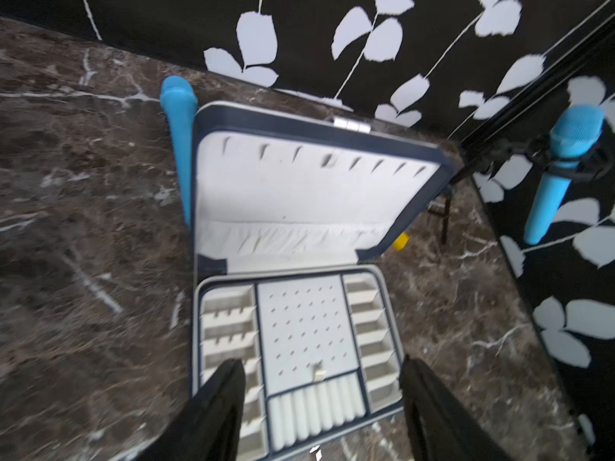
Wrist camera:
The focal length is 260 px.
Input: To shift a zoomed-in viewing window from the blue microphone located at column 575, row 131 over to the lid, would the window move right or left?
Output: Left.
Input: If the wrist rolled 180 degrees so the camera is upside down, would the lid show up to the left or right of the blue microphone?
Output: Right.
